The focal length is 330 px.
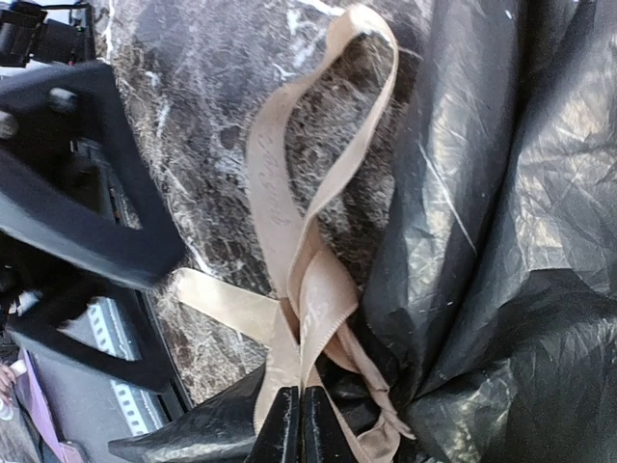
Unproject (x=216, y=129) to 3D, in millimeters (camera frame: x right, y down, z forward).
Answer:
(-53, -65, 199)

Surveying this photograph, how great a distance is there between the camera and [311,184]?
164 mm

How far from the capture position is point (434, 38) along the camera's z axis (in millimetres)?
73

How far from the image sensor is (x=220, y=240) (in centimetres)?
19.6

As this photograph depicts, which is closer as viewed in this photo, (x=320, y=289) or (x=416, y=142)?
(x=416, y=142)

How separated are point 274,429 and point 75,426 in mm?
506

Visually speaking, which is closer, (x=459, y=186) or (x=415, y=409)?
(x=459, y=186)

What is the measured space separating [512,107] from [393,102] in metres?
0.084

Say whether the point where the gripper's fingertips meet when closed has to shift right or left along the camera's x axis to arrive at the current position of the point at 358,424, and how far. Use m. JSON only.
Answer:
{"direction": "right", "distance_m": 0.021}

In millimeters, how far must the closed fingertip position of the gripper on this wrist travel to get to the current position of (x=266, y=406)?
20

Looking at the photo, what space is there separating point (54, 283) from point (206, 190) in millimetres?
110

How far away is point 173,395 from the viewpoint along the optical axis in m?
0.224

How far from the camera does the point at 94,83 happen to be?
0.089 meters

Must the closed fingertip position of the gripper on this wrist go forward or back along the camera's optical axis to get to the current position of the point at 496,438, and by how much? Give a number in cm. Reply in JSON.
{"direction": "back", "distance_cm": 2.4}

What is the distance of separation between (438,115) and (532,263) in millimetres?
42

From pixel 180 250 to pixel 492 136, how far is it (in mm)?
81

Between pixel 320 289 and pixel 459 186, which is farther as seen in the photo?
pixel 320 289

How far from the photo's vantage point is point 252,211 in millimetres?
182

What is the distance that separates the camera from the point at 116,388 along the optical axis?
0.889 ft

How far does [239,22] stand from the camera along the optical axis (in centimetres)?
19.2

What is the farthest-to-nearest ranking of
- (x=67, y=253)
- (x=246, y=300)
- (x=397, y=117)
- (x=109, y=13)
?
(x=109, y=13)
(x=246, y=300)
(x=397, y=117)
(x=67, y=253)

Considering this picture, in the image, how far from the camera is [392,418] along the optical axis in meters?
0.100

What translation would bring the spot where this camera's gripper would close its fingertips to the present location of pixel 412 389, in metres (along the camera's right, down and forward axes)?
(0.035, -0.002, -0.001)

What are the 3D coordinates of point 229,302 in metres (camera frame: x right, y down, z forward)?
(-0.042, 0.042, 0.192)

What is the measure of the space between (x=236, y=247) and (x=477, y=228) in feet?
0.464

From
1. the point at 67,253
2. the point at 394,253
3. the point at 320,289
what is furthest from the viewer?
the point at 320,289

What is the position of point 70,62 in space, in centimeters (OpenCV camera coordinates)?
(-31.1, -23.1, 33.3)
